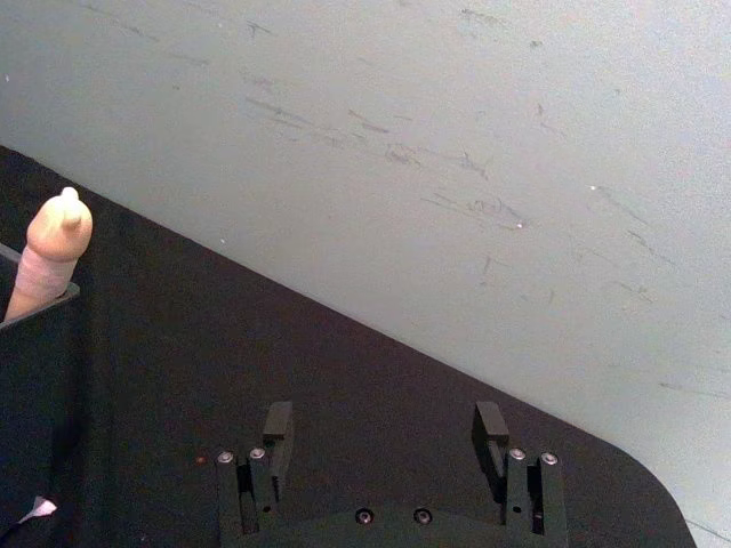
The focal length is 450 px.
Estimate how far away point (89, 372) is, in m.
0.294
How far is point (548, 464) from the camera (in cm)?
13.0
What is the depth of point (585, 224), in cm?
36.8
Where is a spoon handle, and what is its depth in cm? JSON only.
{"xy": [50, 254], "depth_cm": 14.2}
